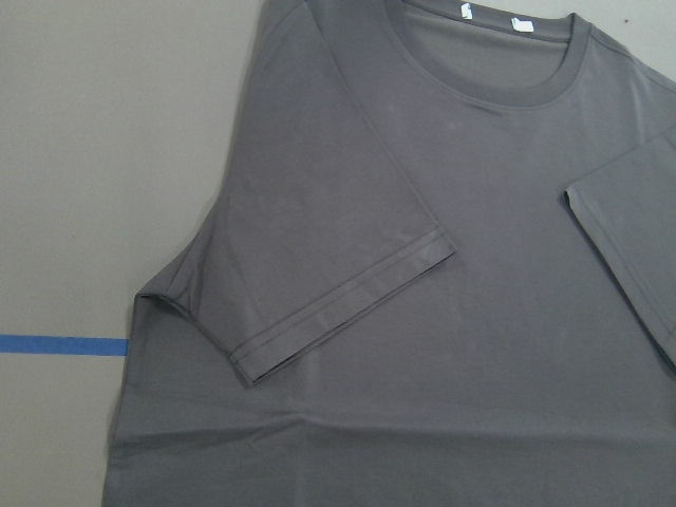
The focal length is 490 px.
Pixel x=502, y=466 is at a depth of 31.8 cm.
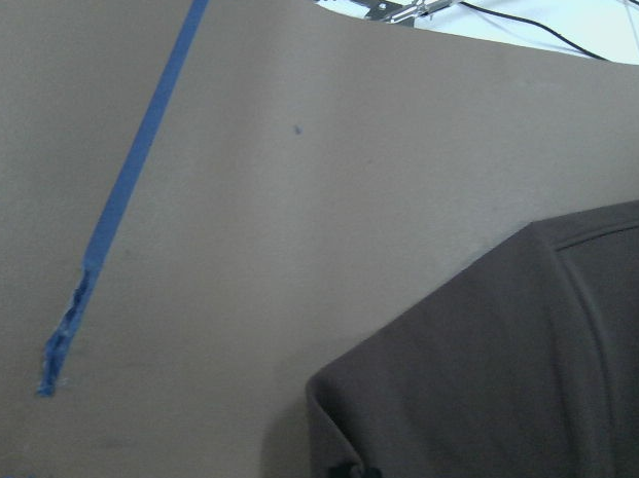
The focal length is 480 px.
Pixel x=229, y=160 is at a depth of 25.3 cm.
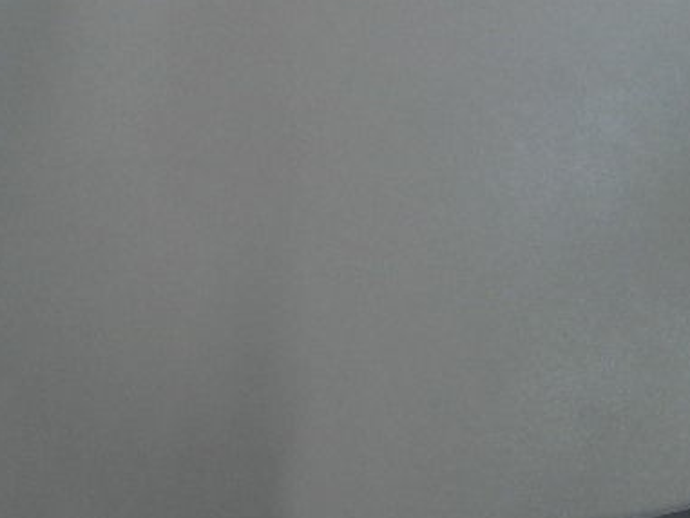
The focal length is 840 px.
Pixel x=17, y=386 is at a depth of 22.2 cm.
